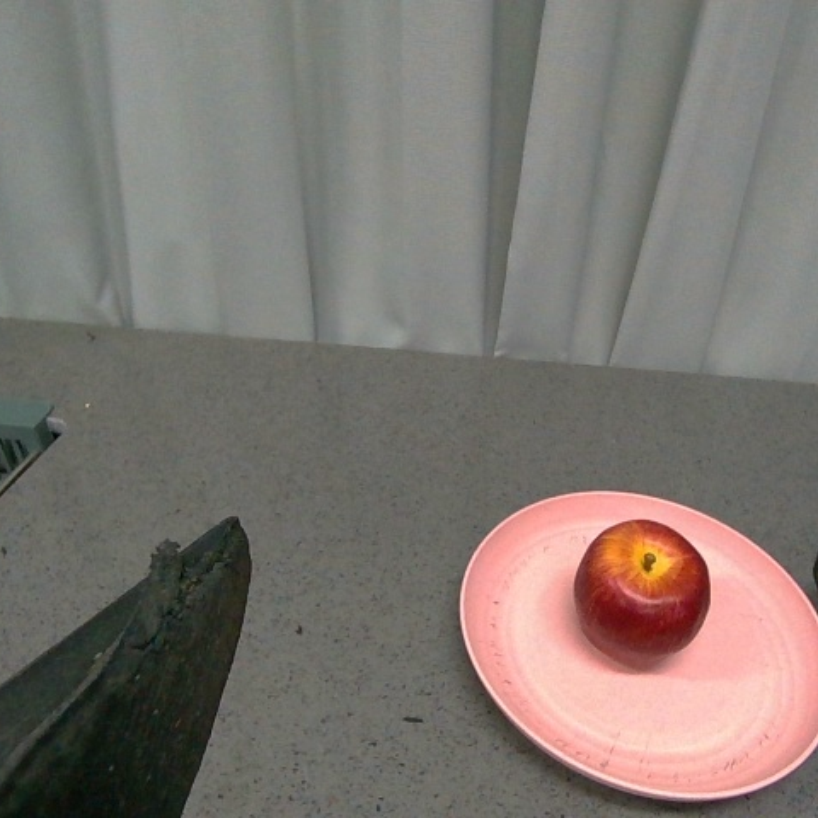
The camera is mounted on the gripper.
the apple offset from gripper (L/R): Right by 0.091 meters
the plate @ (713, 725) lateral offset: Right by 0.132 meters
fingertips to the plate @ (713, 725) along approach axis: 0.167 meters
